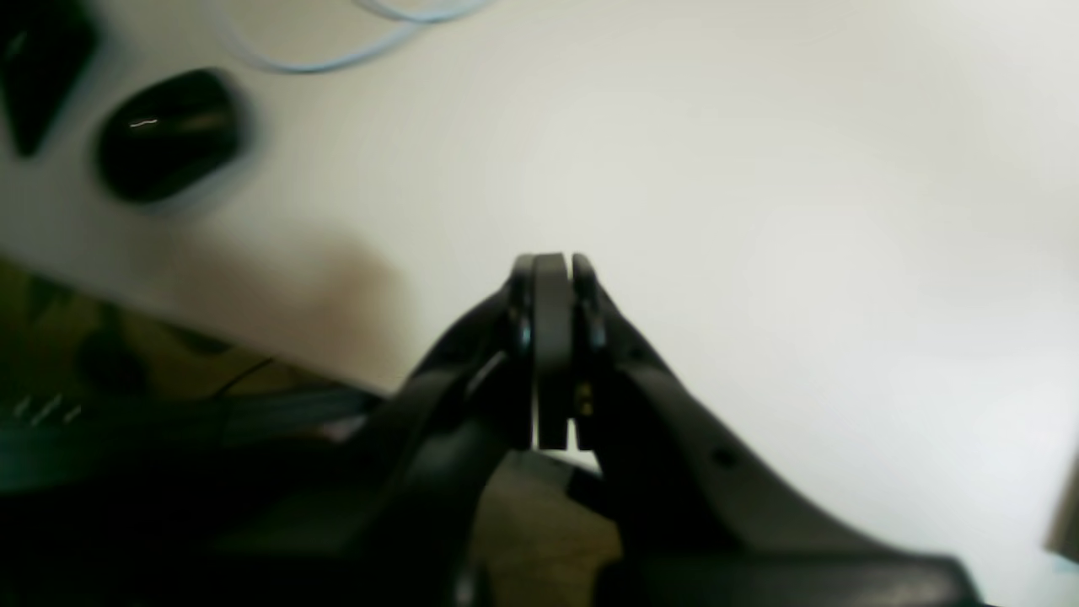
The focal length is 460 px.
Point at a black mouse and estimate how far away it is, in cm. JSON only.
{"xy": [168, 134], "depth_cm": 28.4}
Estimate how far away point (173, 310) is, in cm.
29.9
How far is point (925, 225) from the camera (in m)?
0.212
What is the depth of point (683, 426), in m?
0.069
